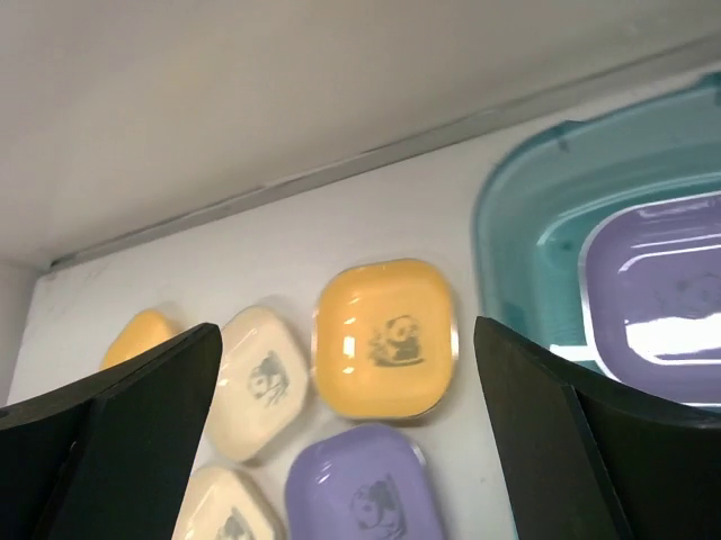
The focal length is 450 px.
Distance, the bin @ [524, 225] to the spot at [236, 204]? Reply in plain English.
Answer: Straight-line distance, the bin @ [524, 225] to the spot at [236, 204]: 38.9 cm.
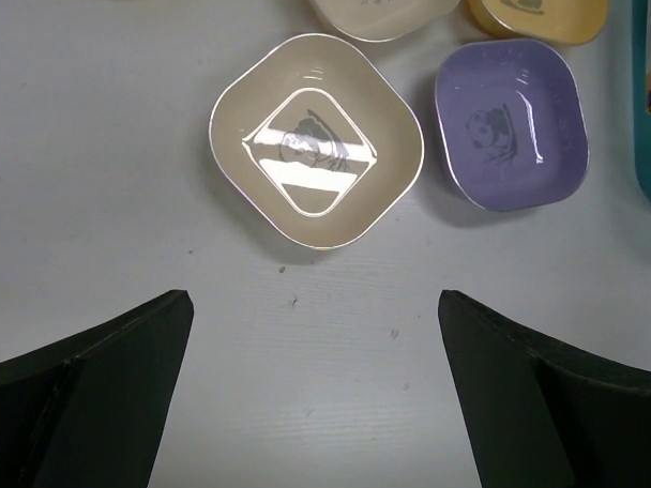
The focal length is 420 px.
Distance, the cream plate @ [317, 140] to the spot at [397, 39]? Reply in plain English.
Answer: Straight-line distance, the cream plate @ [317, 140] to the spot at [397, 39]: 12.0 cm.
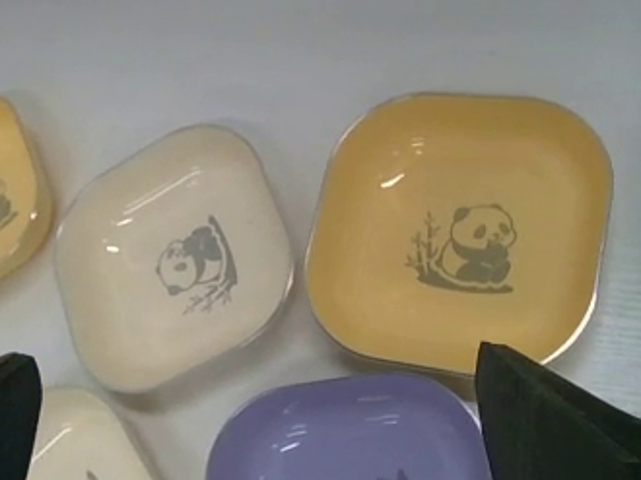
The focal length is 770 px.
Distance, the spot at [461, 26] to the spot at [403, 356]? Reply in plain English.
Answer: Straight-line distance, the spot at [461, 26] to the spot at [403, 356]: 20.1 cm.
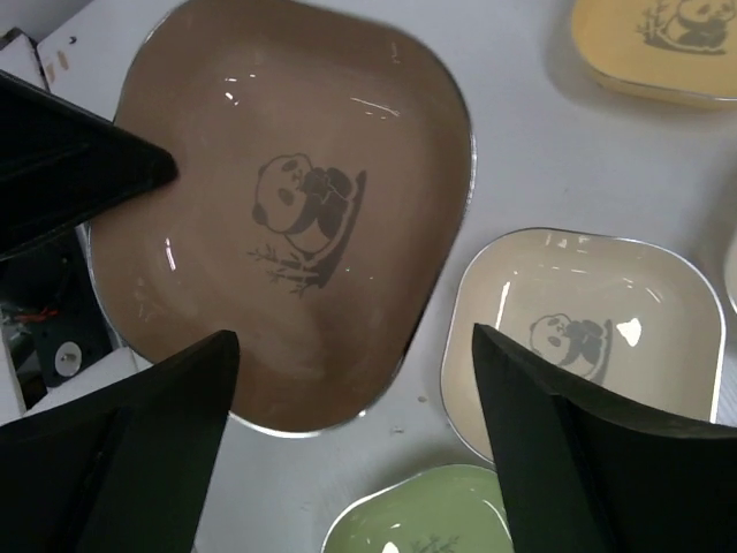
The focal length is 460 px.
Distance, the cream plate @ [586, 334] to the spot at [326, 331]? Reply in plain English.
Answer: Straight-line distance, the cream plate @ [586, 334] to the spot at [326, 331]: 18.7 cm.
